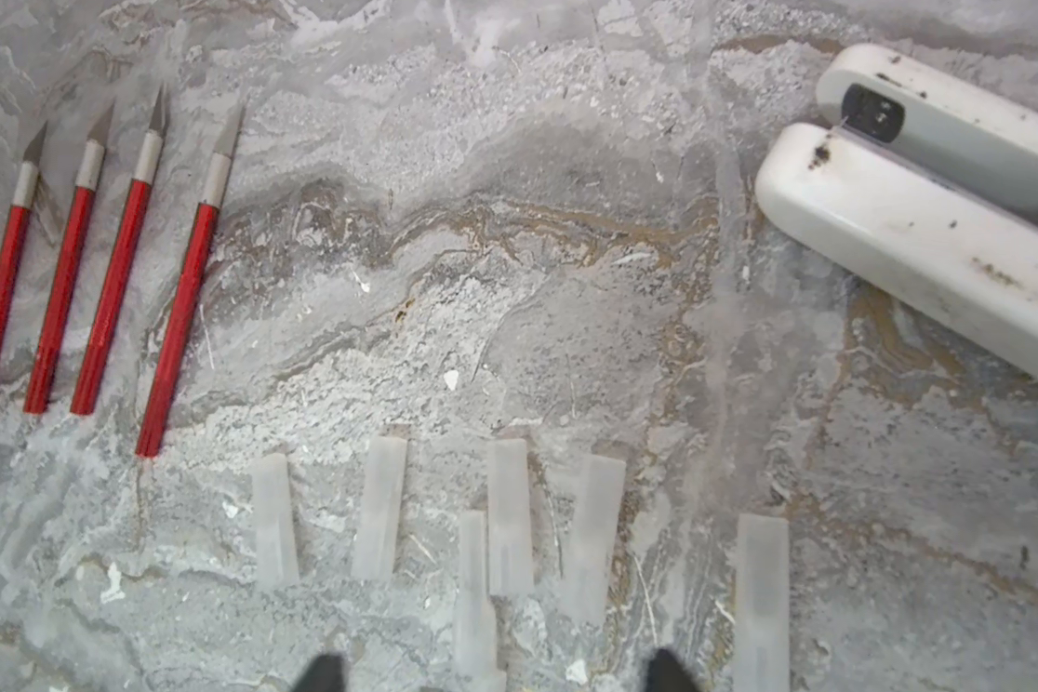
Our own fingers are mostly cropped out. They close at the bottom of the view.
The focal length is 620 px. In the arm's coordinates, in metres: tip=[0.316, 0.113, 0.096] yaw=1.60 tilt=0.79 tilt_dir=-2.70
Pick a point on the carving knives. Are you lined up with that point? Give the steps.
Carving knives: at (58, 296)
Spot straight below the gripper: (619, 605)
Gap right in the image: about -0.249 m
Gap up in the image: about 0.107 m
Image right, in the arm's axes = (cos(yaw), sin(yaw)) = (cos(1.60), sin(1.60)) = (-0.029, 1.000)
Image up, in the arm's axes = (-sin(yaw), cos(yaw)) = (-1.000, -0.029)
Move = gap right * image right + gap up * image up = -0.249 * (-0.029, 1.000) + 0.107 * (-1.000, -0.029) = (-0.100, -0.252) m
Goal = tip + move = (0.316, 0.113) + (-0.100, -0.252) = (0.216, -0.139) m
Distance to move = sqrt((-0.100)^2 + (-0.252)^2) = 0.271 m
Lined up (within 0.02 m)? 0.271 >= 0.02, so no
